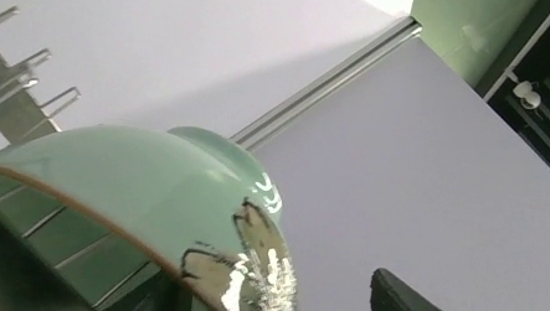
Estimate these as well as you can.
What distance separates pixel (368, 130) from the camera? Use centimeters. Approximately 92.9 centimeters
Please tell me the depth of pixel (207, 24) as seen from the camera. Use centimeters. Approximately 62.7 centimeters
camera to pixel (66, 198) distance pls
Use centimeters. Approximately 11.8 centimeters
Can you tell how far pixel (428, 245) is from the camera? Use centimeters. Approximately 85.0 centimeters
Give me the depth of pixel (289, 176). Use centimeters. Approximately 90.9 centimeters
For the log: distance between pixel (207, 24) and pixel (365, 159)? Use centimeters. Approximately 39.8 centimeters
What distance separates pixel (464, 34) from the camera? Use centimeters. Approximately 225.9 centimeters
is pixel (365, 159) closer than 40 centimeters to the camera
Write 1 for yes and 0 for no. 0
